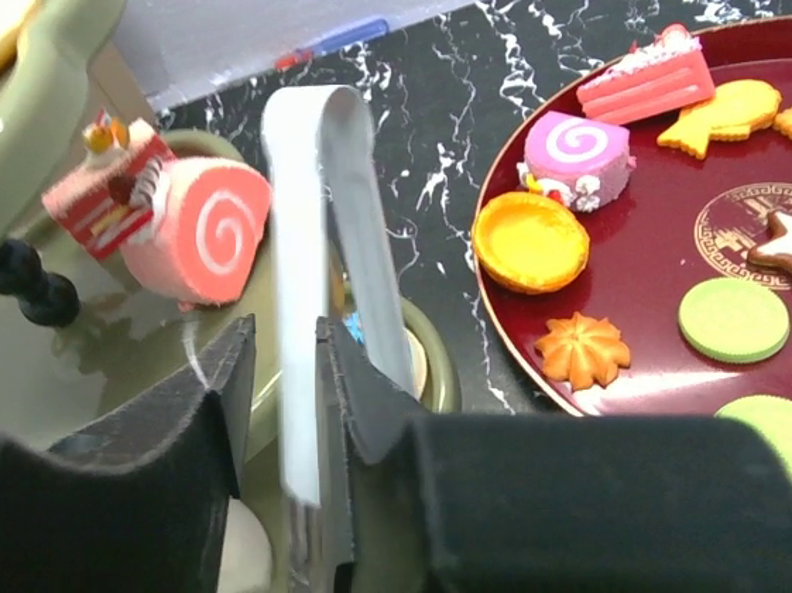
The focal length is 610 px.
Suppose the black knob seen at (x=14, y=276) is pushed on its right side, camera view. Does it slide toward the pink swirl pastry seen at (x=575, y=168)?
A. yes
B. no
B
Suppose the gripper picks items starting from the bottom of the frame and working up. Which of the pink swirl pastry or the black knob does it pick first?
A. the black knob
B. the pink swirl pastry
A
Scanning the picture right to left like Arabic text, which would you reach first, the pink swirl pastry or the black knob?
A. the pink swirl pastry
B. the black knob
A
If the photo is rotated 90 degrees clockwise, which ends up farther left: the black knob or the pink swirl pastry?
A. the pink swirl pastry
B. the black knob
B
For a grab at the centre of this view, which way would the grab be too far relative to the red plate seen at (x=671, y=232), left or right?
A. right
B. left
B
